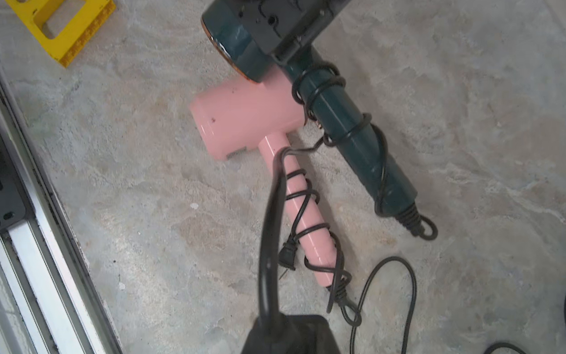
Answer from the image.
Less than 9.7 in between the lens and the spot at (491,226)? Answer: no
So how far away from us is the spot at (547,57) in this picture? (in inches) Answer: Its depth is about 17.1 in.
Estimate how far from the lens the spot at (486,95) is. (in inches) Answer: The camera is 16.4 in from the spot at (486,95).
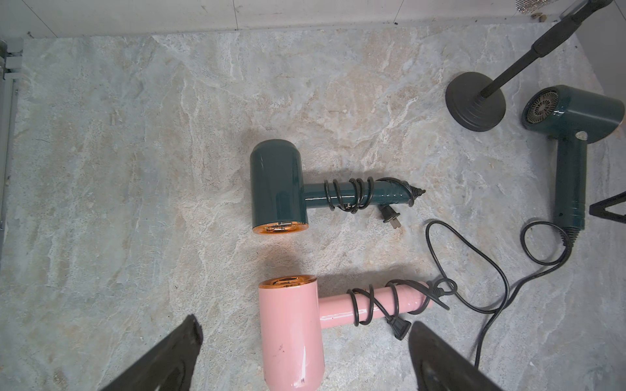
Less than 18 in between the lens and the spot at (179,192)? Answer: yes
So how far away from us is the spot at (79,82) in this picture? (in inches) Answer: Its depth is about 13.2 in.
Estimate how far from the lens the spot at (191,330) is. (in inches) Answer: The camera is 3.4 in from the spot at (191,330).
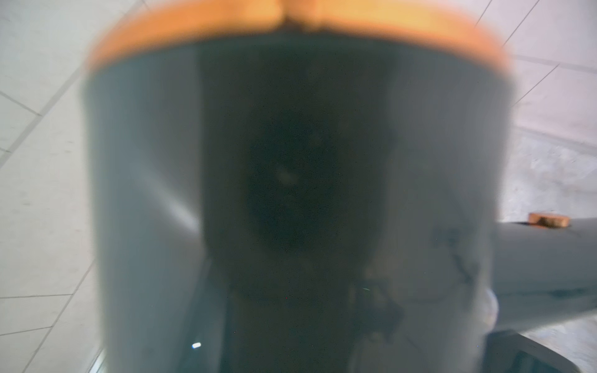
Less than 20 in between the lens and the spot at (73,19)? Answer: yes
So how far away from us is the spot at (475,29) in this picture? (in inches) Answer: Its depth is about 11.0 in.
Estimate how far from the lens the spot at (46,176) is. (in inches) Answer: The camera is 7.4 in from the spot at (46,176).
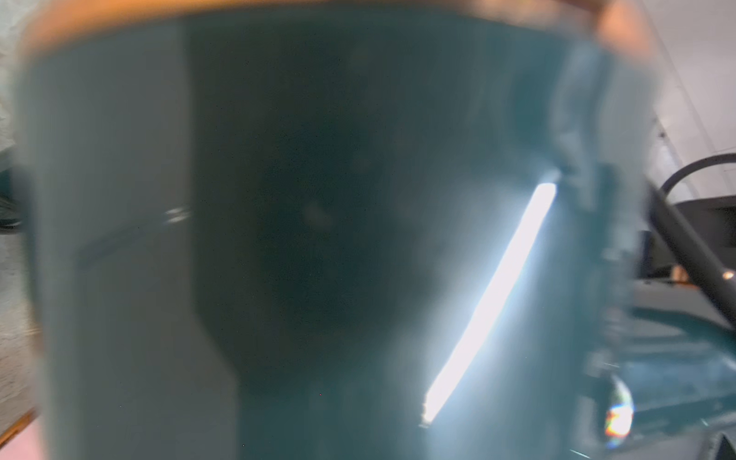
Less than 3 in between the lens and the spot at (16,320)? Answer: no
So how far away from us is the spot at (20,94) in this picture? (in inches) Answer: Its depth is about 6.9 in.
Estimate how far from the lens the spot at (3,257) is. (in inches) Answer: The camera is 6.6 in from the spot at (3,257).
